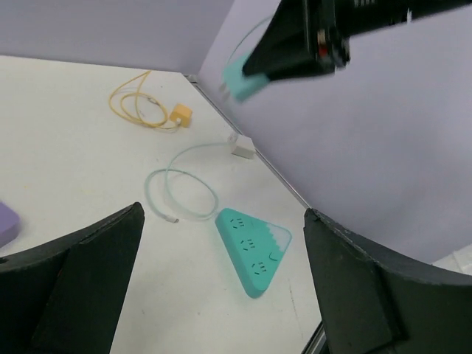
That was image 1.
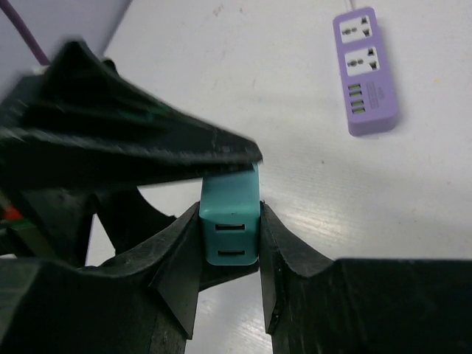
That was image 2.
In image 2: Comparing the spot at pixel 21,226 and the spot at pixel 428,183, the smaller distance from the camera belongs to the spot at pixel 21,226.
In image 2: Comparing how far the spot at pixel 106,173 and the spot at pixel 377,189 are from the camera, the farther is the spot at pixel 377,189.
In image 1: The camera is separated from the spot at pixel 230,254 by 475 millimetres.
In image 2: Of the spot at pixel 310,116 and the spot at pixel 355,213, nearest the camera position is the spot at pixel 355,213.
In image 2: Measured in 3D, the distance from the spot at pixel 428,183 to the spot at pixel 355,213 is 76 millimetres.
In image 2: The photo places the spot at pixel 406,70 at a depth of 336 millimetres.
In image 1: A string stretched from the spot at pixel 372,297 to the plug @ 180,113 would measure 617 millimetres.
